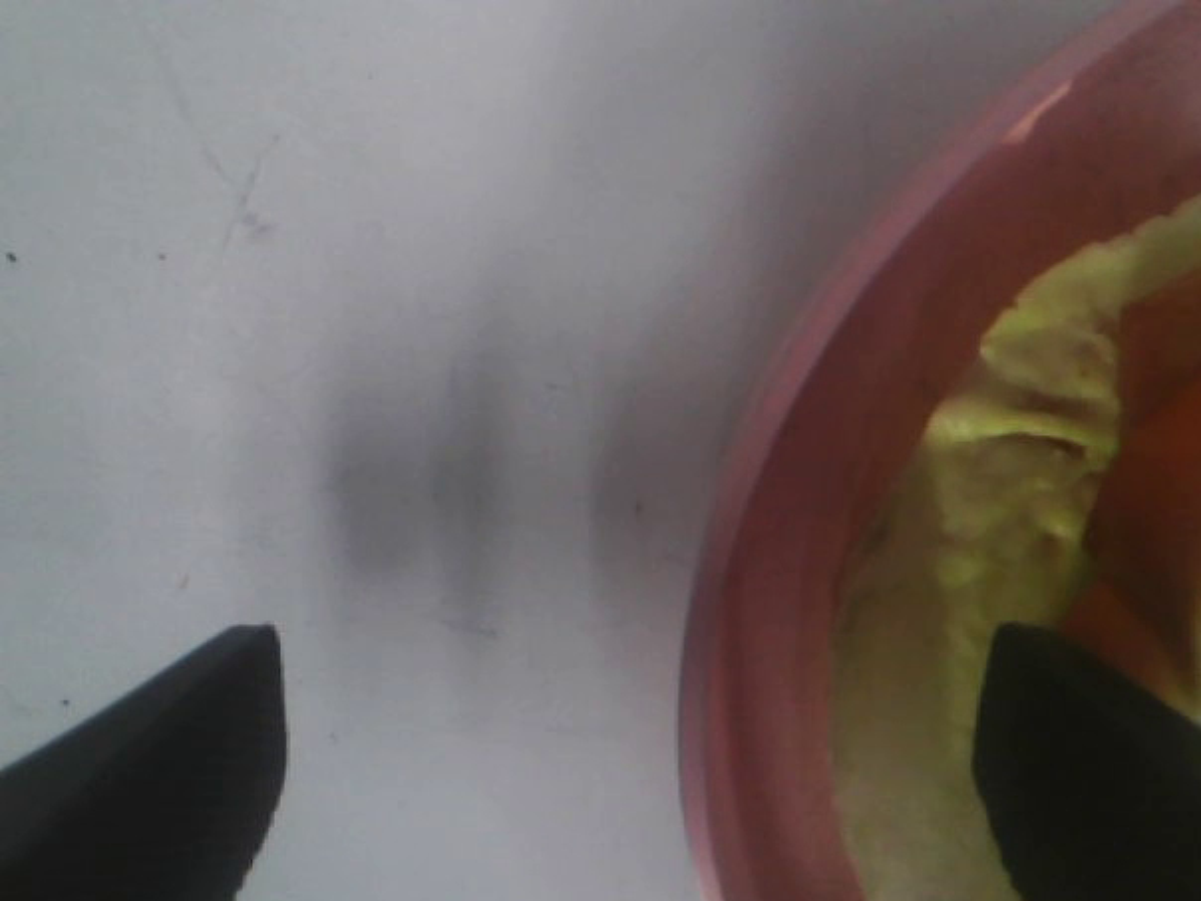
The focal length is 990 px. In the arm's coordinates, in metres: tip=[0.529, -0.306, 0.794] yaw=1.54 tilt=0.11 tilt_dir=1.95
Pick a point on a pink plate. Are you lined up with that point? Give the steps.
Pink plate: at (798, 518)
Spot straight below the gripper: (608, 557)
Gap right in the picture ≈ 0.027 m
Gap up in the picture ≈ 0.011 m
Picture right, in the arm's axes = (cos(yaw), sin(yaw)) = (cos(1.54), sin(1.54)) = (0.031, 1.000)
Picture up, in the arm's axes = (-sin(yaw), cos(yaw)) = (-1.000, 0.031)
Move = gap right × picture right + gap up × picture up = 0.027 × (0.031, 1.000) + 0.011 × (-1.000, 0.031) = (-0.010, 0.027) m
Target = tip + move = (0.529, -0.306) + (-0.010, 0.027) = (0.519, -0.279) m
Distance to move = √((-0.010)² + 0.027²) = 0.029 m
Lined up (within 0.02 m)? 0.029 ≥ 0.02, so no
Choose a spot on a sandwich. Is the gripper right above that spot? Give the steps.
Sandwich: at (995, 496)
Spot straight below the gripper: (608, 557)
Gap right in the picture ≈ 0.051 m
Gap up in the picture ≈ 0.018 m
Picture right, in the arm's axes = (cos(yaw), sin(yaw)) = (cos(1.54), sin(1.54)) = (0.031, 1.000)
Picture up, in the arm's axes = (-sin(yaw), cos(yaw)) = (-1.000, 0.031)
Move = gap right × picture right + gap up × picture up = 0.051 × (0.031, 1.000) + 0.018 × (-1.000, 0.031) = (-0.016, 0.052) m
Target = tip + move = (0.529, -0.306) + (-0.016, 0.052) = (0.513, -0.254) m
Distance to move = √((-0.016)² + 0.052²) = 0.054 m
Lined up (within 0.02 m)? 0.054 ≥ 0.02, so no
